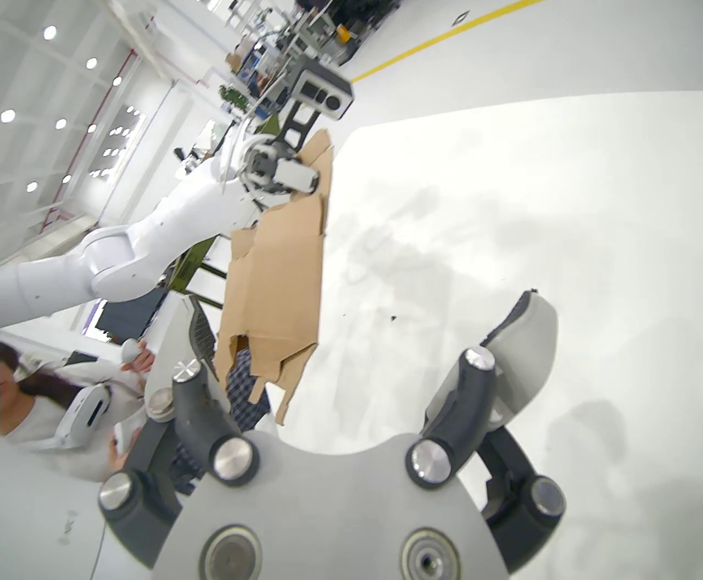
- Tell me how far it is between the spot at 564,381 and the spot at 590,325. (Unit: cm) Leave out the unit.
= 4.7
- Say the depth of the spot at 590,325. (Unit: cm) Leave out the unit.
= 18.7
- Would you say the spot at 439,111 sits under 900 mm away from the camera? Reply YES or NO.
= NO
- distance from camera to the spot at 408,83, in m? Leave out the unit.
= 1.757
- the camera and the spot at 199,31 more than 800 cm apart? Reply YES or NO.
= NO
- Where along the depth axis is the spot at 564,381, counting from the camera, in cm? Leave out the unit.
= 18.6
